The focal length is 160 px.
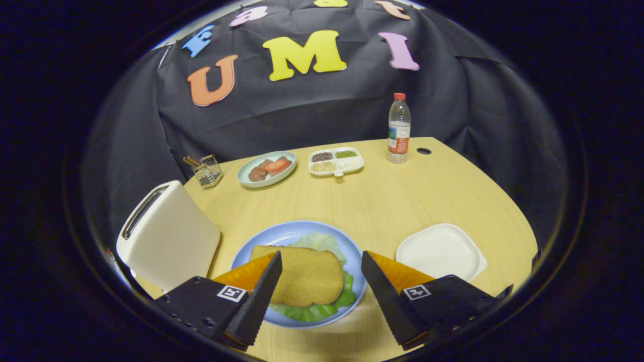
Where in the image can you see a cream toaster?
(168,236)

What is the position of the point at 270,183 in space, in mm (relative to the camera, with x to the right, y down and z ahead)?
(-150, -5, 420)

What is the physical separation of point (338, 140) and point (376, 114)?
0.239 metres

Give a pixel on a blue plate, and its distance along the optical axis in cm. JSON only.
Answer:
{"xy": [282, 236], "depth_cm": 25.7}

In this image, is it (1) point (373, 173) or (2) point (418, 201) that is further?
(1) point (373, 173)

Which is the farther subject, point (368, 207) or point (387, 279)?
point (368, 207)

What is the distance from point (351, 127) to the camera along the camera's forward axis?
2.366 ft

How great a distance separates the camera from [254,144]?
2.371 feet

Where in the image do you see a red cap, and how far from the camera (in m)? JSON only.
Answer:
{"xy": [400, 96], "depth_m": 0.329}

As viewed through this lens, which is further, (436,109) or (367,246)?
(436,109)

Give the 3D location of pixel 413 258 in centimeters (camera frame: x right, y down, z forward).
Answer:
(13.1, 12.8, 19.5)

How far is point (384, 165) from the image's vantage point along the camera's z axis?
0.456m

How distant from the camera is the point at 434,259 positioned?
7.21 inches

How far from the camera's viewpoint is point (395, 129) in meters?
0.392

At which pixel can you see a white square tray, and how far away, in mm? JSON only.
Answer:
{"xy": [440, 251], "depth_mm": 191}

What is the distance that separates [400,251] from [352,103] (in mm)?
700

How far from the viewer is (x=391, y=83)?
57.5 centimetres

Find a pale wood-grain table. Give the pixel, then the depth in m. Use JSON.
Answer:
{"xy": [402, 201], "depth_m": 0.316}

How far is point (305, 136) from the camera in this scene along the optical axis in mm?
729

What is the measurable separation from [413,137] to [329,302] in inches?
34.97

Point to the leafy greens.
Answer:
(322, 309)

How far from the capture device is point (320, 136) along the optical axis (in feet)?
2.417

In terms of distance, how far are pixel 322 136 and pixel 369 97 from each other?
0.318m
